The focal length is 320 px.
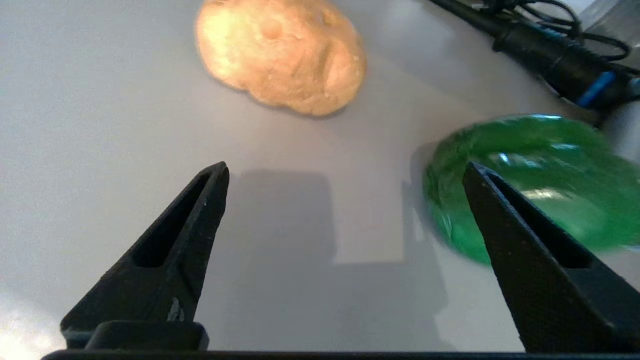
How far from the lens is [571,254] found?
82mm

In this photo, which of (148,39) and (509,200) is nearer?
(509,200)

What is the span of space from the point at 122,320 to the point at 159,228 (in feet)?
0.088

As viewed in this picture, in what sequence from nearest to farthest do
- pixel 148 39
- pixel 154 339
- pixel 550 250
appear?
pixel 154 339 < pixel 550 250 < pixel 148 39

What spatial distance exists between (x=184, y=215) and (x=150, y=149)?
0.365 feet

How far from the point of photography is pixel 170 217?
8.7 centimetres

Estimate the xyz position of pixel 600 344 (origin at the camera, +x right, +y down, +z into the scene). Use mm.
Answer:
(56, 32, 63)

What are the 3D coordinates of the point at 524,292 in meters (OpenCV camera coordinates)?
(0.056, 0.030, 0.087)

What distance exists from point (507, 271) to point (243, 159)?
5.81 inches

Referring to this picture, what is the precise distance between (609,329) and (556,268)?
0.016 meters

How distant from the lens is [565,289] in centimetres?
7.3

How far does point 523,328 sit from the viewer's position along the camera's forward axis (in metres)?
0.087

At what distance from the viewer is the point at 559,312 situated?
0.075 m

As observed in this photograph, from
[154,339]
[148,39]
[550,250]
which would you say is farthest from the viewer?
[148,39]

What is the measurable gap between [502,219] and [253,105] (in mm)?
160

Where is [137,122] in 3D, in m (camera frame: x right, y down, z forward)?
(-0.107, -0.035, 0.186)

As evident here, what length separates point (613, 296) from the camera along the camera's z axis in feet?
0.226

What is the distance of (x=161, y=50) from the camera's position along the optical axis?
0.674 feet

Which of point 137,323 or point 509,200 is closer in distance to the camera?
point 137,323

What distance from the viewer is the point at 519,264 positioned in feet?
0.293

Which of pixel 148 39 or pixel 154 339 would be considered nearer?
pixel 154 339

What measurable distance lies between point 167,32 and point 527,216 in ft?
0.749

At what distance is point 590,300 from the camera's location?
0.067m
